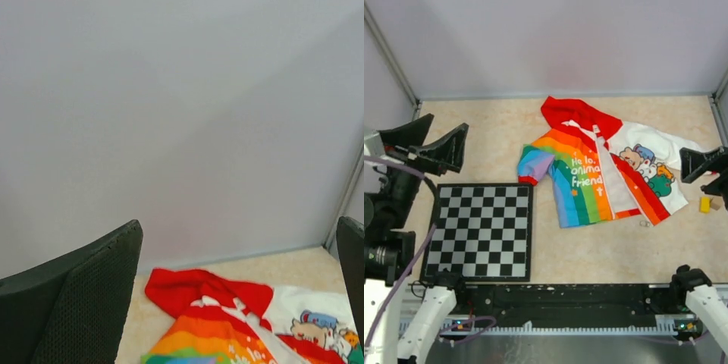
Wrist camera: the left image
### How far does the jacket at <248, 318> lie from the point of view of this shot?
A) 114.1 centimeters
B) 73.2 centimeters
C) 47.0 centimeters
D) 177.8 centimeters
B) 73.2 centimeters

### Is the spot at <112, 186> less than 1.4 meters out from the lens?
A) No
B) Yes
B) Yes

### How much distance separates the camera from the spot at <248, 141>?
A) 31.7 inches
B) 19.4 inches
A) 31.7 inches

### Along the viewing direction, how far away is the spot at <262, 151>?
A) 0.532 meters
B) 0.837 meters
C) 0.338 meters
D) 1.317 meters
B) 0.837 meters

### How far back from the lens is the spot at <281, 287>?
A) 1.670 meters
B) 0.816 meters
B) 0.816 meters

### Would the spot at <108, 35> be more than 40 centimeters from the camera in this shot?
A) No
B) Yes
B) Yes

